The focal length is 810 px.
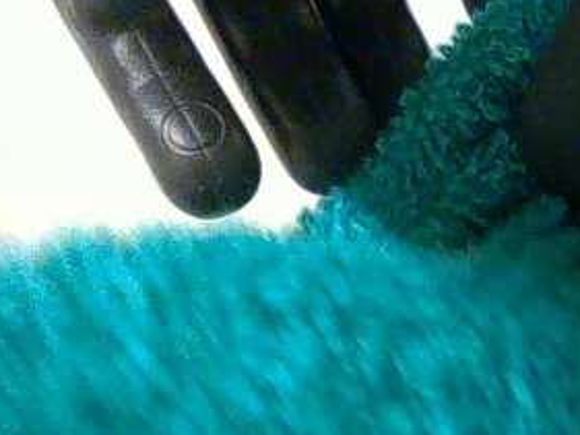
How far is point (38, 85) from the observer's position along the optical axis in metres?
0.51

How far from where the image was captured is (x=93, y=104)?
512 mm

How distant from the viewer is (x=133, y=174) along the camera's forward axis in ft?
1.70

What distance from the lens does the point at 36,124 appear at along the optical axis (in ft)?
1.68
